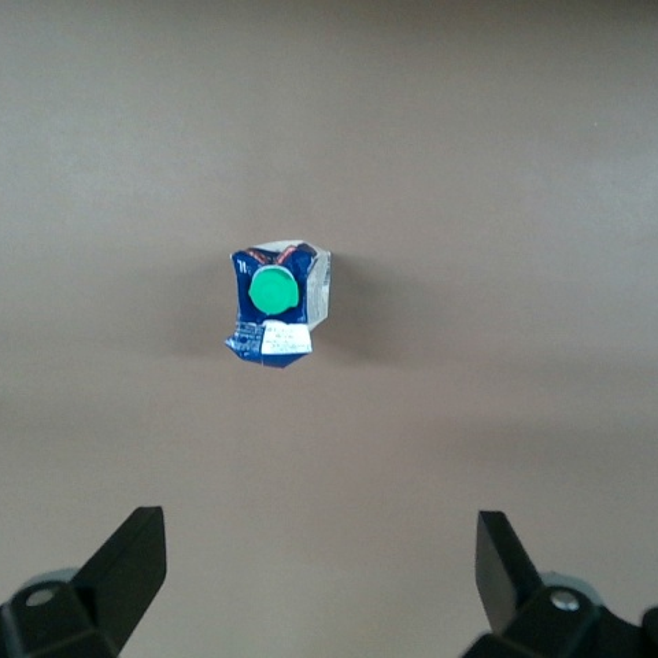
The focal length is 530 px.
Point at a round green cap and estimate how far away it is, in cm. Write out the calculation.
Location: (273, 294)
Opposite edges: (262, 266), (282, 311)
Apparent size = sqrt((282 - 262)^2 + (311 - 266)^2) = 49 px
Real size: about 3.5 cm
Distance = focal length * real size / apparent size = 530 * 3.5 / 49 = 37.9 cm
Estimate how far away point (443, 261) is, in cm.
56.2
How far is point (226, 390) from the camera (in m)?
0.583
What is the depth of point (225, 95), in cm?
53.1
